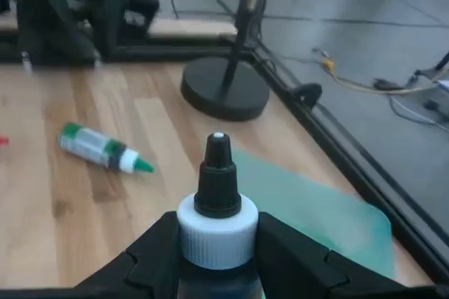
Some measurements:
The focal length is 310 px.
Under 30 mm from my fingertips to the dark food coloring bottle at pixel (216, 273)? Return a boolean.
true
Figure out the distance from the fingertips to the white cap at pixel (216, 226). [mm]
The white cap at pixel (216, 226) is 18 mm away.
